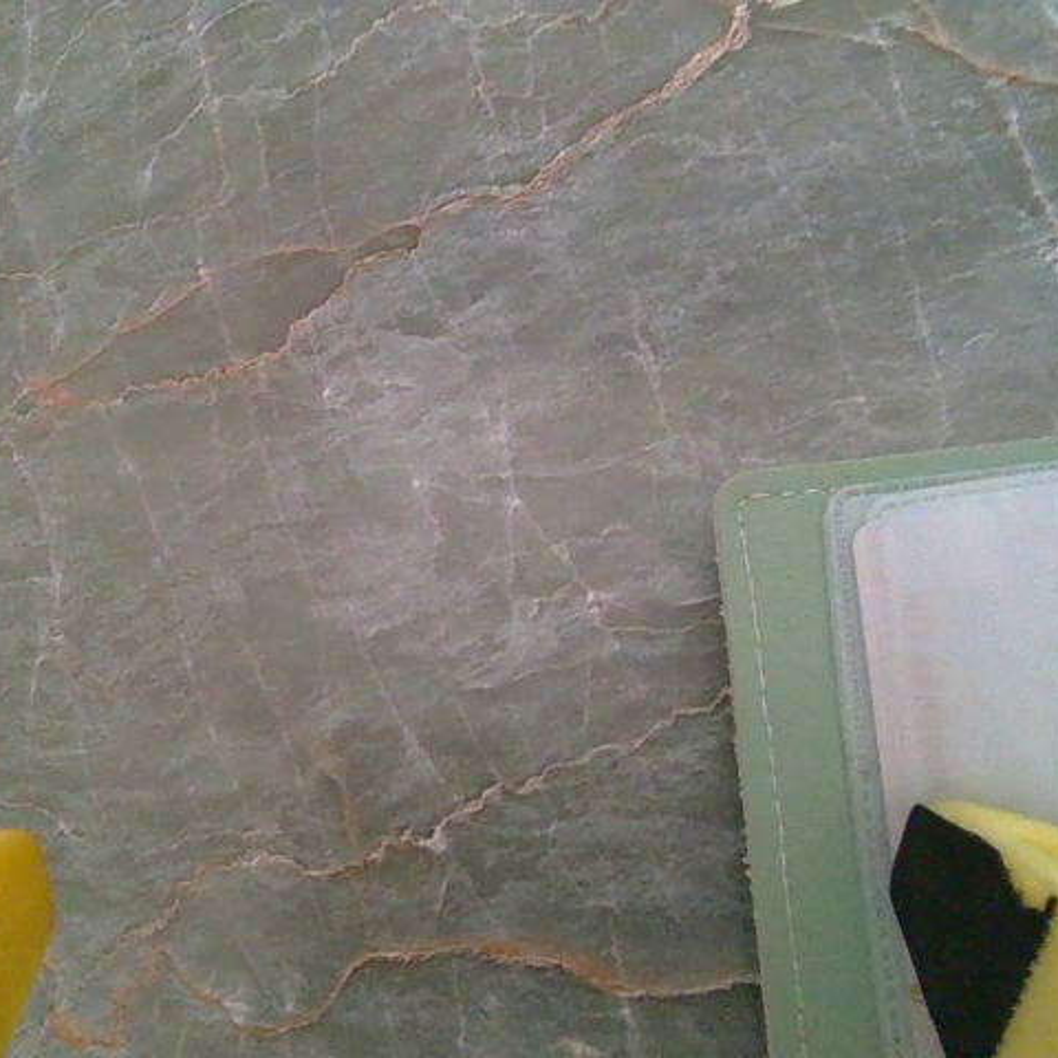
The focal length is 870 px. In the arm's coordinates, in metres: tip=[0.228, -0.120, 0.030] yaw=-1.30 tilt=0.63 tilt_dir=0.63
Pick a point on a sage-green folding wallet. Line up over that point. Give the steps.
Sage-green folding wallet: pixel (801, 772)
Where the gripper would land: (516, 812)
Error right in the picture ≈ 0.036 m
Error up in the picture ≈ 0.006 m
Picture right, in the arm's axes = (cos(yaw), sin(yaw)) = (cos(-1.30), sin(-1.30)) = (0.267, -0.964)
Picture up, in the arm's axes = (-sin(yaw), cos(yaw)) = (0.964, 0.267)
Move = error right × picture right + error up × picture up = 0.036 × (0.267, -0.964) + 0.006 × (0.964, 0.267) = (0.015, -0.033) m
New position = tip + move = (0.228, -0.120) + (0.015, -0.033) = (0.243, -0.153) m
Length of the move = √(0.015² + (-0.033)²) = 0.036 m
Lined up to begin with (within 0.02 m)? 0.036 ≥ 0.02, so no
